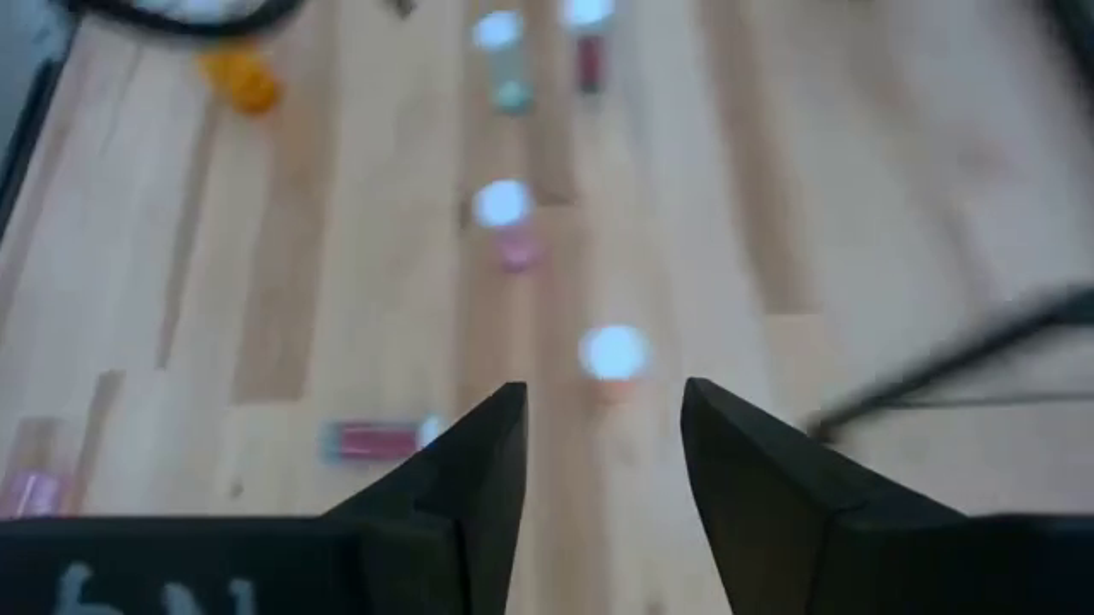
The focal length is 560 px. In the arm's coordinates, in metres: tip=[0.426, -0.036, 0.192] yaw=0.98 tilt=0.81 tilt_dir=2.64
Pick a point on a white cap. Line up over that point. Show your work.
White cap: pixel (503, 199)
Going straight down, the gripper lands at: (610, 509)
Offset right in the image: about -0.049 m
Offset up in the image: about 0.144 m
Image right, in the arm's axes = (cos(yaw), sin(yaw)) = (cos(0.98), sin(0.98)) = (0.557, 0.830)
Image up, in the arm's axes = (-sin(yaw), cos(yaw)) = (-0.830, 0.557)
Move = offset right * image right + offset up * image up = -0.049 * (0.557, 0.830) + 0.144 * (-0.830, 0.557) = (-0.147, 0.040) m
Target = tip + move = (0.426, -0.036) + (-0.147, 0.040) = (0.279, 0.004) m
Distance to move = sqrt((-0.147)^2 + 0.040^2) = 0.152 m
Already lined up (within 0.02 m)? 0.152 >= 0.02, so no
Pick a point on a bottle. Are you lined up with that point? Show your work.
Bottle: pixel (499, 28)
Going straight down, the gripper lands at: (610, 509)
Offset right in the image: about -0.054 m
Offset up in the image: about 0.264 m
Image right, in the arm's axes = (cos(yaw), sin(yaw)) = (cos(0.98), sin(0.98)) = (0.557, 0.830)
Image up, in the arm's axes = (-sin(yaw), cos(yaw)) = (-0.830, 0.557)
Move = offset right * image right + offset up * image up = -0.054 * (0.557, 0.830) + 0.264 * (-0.830, 0.557) = (-0.249, 0.102) m
Target = tip + move = (0.426, -0.036) + (-0.249, 0.102) = (0.177, 0.066) m
Distance to move = sqrt((-0.249)^2 + 0.102^2) = 0.269 m
Lined up (within 0.02 m)? 0.269 >= 0.02, so no
